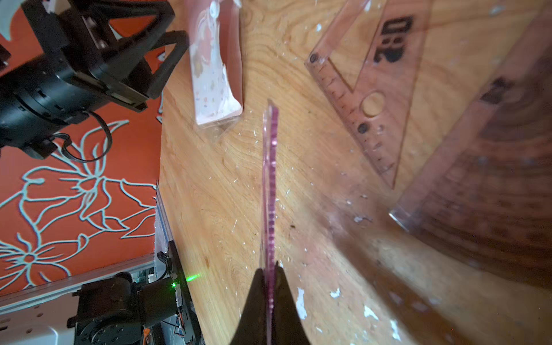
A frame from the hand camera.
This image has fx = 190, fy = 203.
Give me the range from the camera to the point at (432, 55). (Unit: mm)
Approx. 71 mm.
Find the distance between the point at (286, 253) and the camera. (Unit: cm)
Approx. 13.8 cm.
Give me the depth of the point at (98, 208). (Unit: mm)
Approx. 525 mm.
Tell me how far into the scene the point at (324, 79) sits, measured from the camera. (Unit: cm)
Approx. 10.7 cm.
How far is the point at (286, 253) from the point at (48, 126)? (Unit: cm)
Approx. 29.1 cm.
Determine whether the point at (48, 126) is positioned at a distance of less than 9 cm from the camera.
No.
